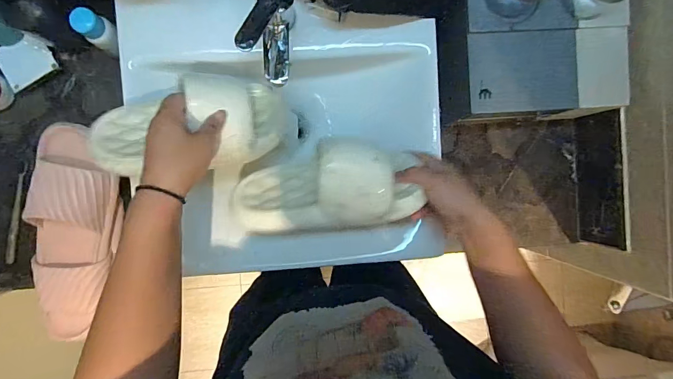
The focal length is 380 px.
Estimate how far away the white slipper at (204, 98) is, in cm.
48.8
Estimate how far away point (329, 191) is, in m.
0.461
